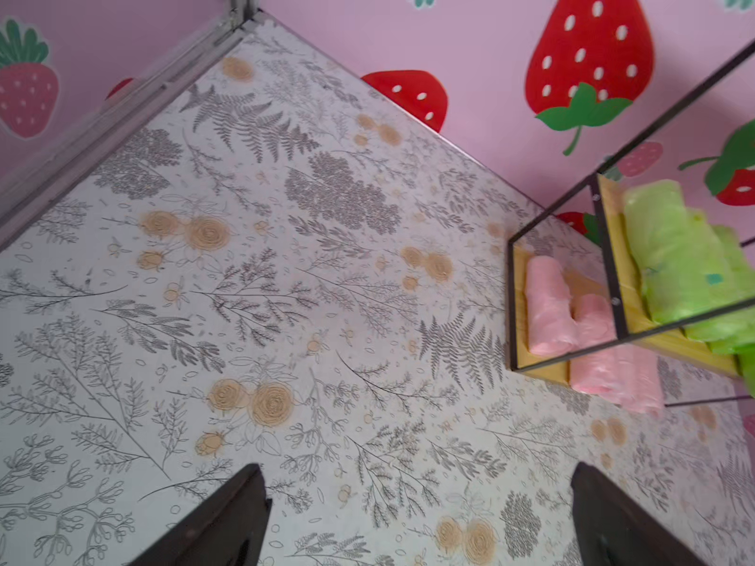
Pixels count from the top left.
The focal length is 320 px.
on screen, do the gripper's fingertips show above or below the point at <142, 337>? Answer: below
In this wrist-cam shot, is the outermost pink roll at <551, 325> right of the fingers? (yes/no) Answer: yes
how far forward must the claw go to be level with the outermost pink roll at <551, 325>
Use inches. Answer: approx. 11.8 inches
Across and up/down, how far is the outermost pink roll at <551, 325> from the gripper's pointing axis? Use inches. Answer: right by 6.7 inches and down by 5.4 inches
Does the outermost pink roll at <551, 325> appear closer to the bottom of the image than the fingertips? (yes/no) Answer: no
